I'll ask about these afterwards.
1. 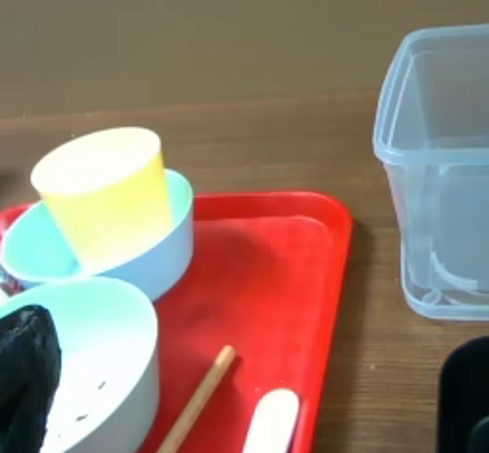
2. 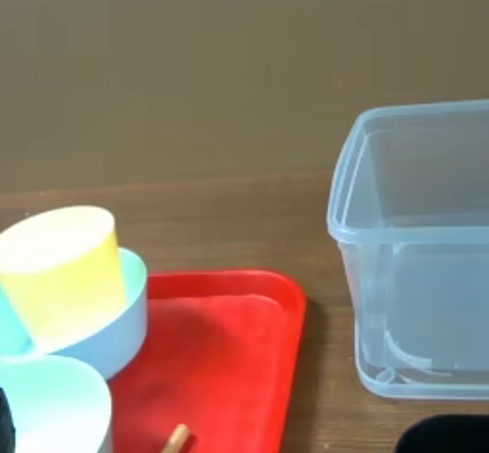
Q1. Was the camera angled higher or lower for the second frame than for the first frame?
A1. higher

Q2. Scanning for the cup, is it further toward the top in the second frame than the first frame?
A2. no

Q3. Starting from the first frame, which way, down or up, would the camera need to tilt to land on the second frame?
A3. up

